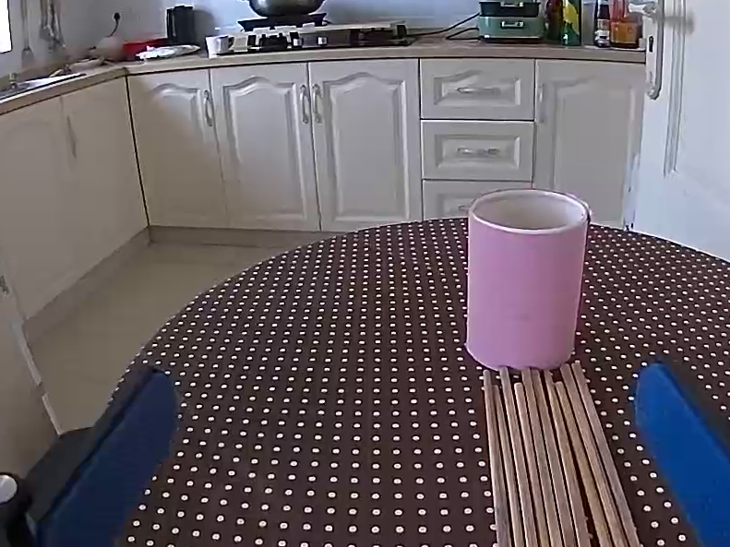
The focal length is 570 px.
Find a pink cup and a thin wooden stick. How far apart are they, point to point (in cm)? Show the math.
Pink cup: pixel (525, 239), depth ≈ 33.9 cm
Thin wooden stick: pixel (505, 522), depth ≈ 25.7 cm
Difference in the image plane ≈ 14.3 cm
Depth difference = 33.9 − 25.7 = 8.2 cm
Total distance = √(difference in the image plane² + depth difference²) = √(14.3² + 8.2²) = 16.5 cm
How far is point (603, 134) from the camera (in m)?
1.814
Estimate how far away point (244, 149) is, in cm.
200.7
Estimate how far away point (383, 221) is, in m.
2.042
